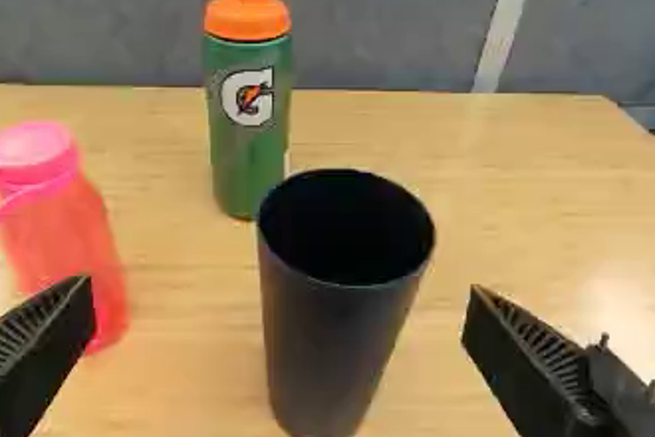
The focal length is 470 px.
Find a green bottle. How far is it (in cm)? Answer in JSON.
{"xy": [249, 24], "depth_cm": 36.5}
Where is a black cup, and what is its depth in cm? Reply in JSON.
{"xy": [346, 235], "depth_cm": 29.6}
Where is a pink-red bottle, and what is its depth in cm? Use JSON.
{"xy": [50, 219], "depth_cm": 28.4}
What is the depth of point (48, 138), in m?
0.280
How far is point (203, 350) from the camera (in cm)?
36.7
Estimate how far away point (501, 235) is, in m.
0.481
